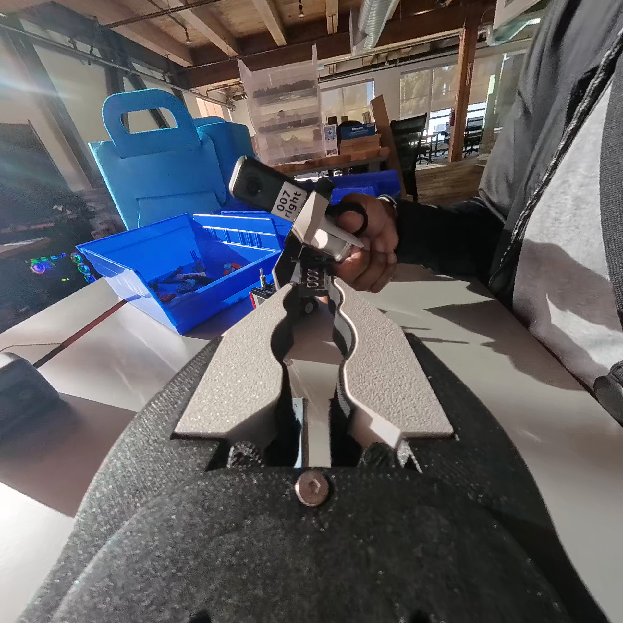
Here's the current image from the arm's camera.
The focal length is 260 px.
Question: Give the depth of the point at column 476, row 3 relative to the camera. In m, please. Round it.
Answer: Estimated at 4.47 m.

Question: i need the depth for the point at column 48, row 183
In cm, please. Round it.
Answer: I'd say 349 cm.

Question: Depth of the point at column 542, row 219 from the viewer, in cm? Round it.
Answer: It's about 24 cm away.

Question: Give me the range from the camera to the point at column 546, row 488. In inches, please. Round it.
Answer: Somewhere near 6 in.

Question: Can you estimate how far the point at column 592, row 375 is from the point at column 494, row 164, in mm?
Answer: Best guess: 279 mm.

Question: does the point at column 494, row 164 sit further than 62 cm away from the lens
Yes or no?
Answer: no

